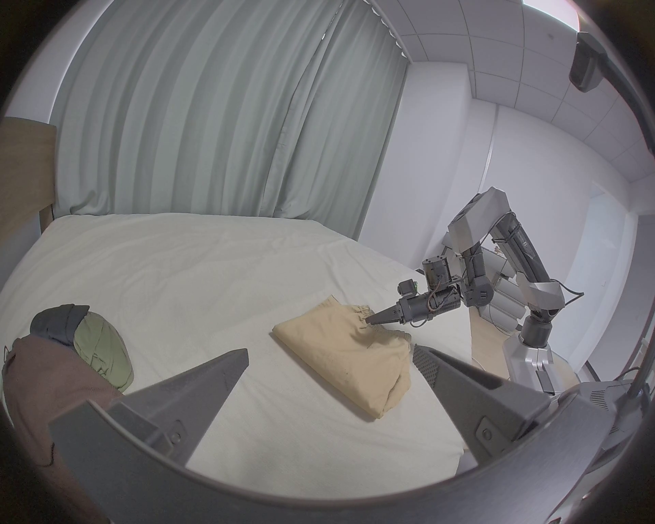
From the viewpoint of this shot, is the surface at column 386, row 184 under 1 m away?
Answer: No
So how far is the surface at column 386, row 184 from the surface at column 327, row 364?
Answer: Measured in 3D, the distance from the surface at column 386, row 184 to the surface at column 327, row 364 is 2.22 m.
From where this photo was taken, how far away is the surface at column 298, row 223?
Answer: The photo places the surface at column 298, row 223 at a depth of 1.40 m.
